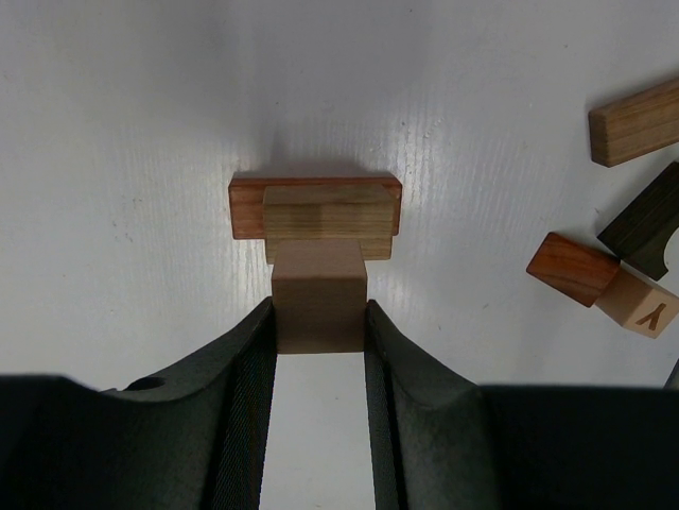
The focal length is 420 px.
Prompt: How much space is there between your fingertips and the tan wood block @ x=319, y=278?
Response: 1.0 inches

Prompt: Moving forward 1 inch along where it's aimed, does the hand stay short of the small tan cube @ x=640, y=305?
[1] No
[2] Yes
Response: [2]

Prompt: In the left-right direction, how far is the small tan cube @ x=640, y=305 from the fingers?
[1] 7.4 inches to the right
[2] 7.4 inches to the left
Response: [1]

